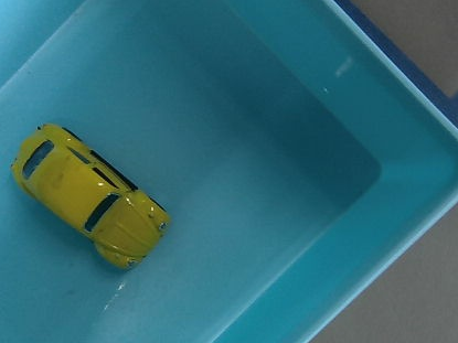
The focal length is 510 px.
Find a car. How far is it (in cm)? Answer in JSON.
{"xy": [61, 172], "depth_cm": 30.8}
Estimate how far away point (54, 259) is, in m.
0.348
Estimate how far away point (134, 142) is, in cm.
34.3
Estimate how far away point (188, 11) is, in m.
0.336
